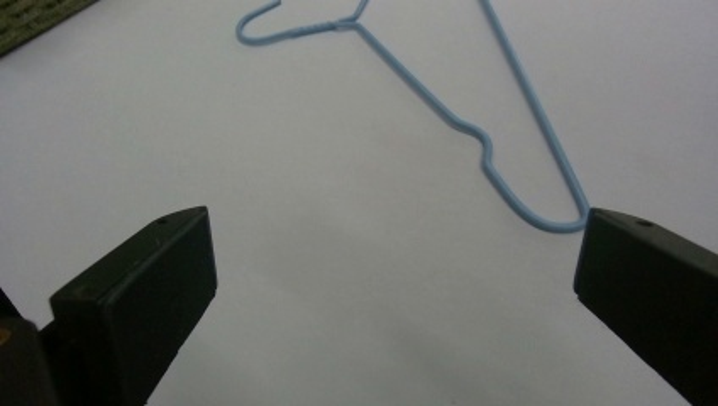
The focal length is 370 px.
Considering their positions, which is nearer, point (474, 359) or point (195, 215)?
point (195, 215)

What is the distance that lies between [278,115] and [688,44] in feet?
0.876

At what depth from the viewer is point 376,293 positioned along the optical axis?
0.178 m

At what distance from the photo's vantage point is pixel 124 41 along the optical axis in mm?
324

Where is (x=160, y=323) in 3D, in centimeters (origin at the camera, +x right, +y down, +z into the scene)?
(-3.7, 2.3, 6.9)

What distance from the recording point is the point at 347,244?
0.193 m

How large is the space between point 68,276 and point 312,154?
0.154 metres

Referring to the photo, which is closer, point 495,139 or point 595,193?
point 595,193

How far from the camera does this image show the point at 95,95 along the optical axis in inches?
11.35

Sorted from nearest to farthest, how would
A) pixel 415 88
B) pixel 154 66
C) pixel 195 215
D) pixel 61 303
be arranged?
pixel 61 303 < pixel 195 215 < pixel 415 88 < pixel 154 66

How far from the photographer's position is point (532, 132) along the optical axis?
21.4 cm

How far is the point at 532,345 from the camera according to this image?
157mm

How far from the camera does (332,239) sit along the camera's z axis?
196 millimetres

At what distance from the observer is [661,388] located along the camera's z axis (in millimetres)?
144

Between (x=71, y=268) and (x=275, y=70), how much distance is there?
0.601ft

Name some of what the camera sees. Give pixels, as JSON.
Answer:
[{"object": "hanger", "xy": [502, 186]}]

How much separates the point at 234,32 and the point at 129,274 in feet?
0.980

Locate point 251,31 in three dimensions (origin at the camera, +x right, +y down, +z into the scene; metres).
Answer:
(-0.089, -0.143, 0.306)
